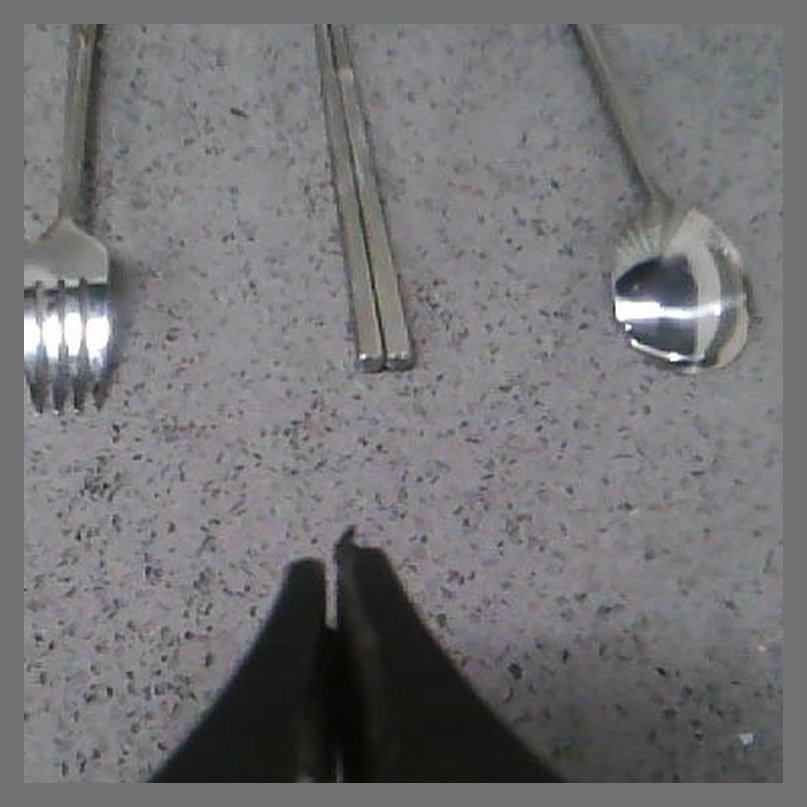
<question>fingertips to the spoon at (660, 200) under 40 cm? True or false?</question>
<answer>True</answer>
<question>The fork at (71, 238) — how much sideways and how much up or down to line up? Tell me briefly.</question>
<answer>I'd say 7.0 cm to the left and 0.8 cm up.</answer>
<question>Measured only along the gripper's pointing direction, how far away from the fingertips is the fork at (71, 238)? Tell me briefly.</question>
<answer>About 15.8 cm.</answer>
